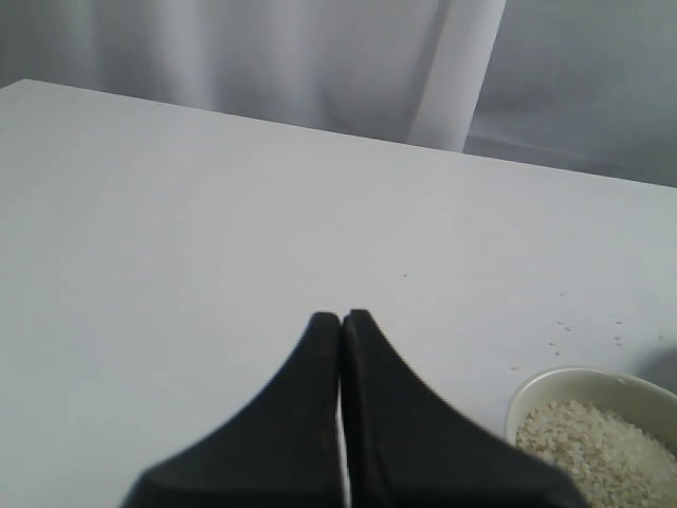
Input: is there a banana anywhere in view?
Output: no
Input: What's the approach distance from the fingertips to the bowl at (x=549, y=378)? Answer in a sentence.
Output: Along where the gripper points, the separation between its tips and the bowl at (x=549, y=378) is 0.146m.
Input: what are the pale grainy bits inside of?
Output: a whitish round bowl
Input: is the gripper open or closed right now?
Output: closed, or very nearly
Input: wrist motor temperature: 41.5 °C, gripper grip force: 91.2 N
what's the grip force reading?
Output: 91.2 N
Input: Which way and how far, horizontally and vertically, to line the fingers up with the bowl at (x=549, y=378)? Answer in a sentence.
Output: The planar move that aligns the end effector with the bowl at (x=549, y=378) is 0.118m right and 0.109m down.
